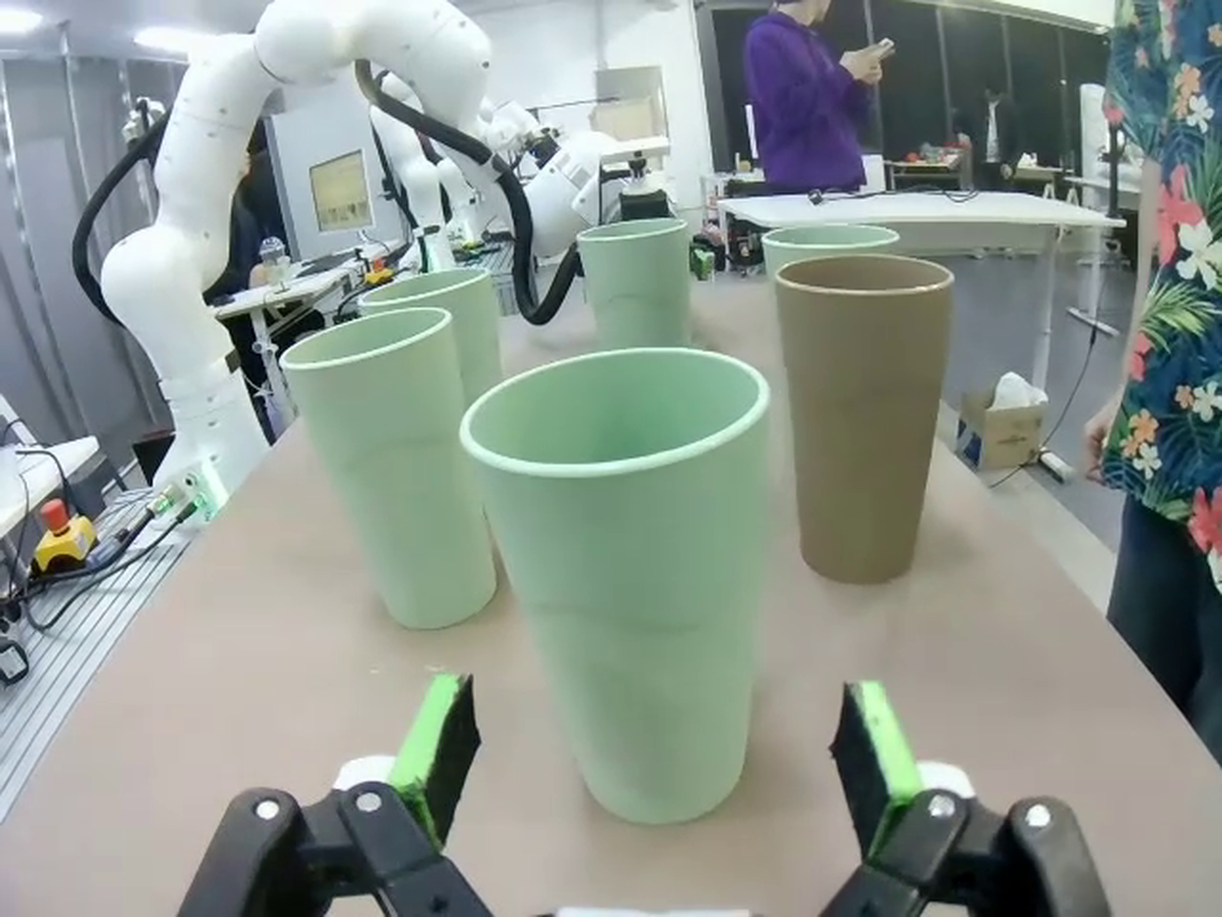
Relative position in the image: is the brown cup at (863,316) right or left of the mint cup at (642,692)? -> right
is the mint cup at (642,692) too wide for a gripper opening of 3 cm? -> yes
The mint cup at (642,692) won't move. To reach it, does the brown cup at (863,316) go up or down in the image? -> down
